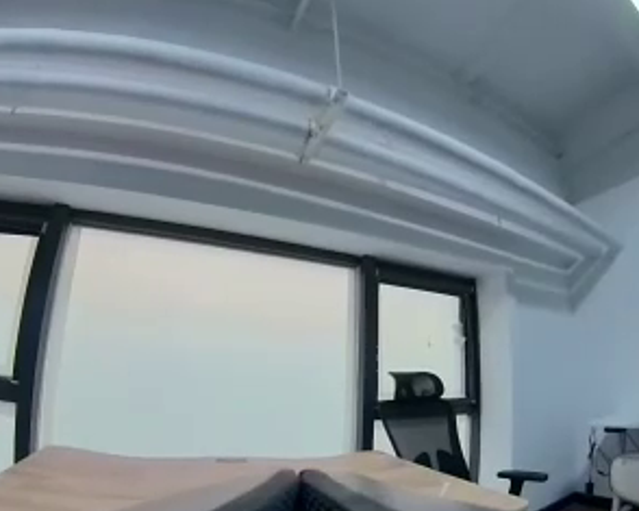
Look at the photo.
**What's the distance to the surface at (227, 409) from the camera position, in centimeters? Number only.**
141.2

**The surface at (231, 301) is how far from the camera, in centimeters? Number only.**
159.6

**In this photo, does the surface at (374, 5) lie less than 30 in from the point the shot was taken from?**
no

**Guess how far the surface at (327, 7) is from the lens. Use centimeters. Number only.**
184.4

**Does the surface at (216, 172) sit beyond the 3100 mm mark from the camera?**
no

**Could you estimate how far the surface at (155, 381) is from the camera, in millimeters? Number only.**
1323

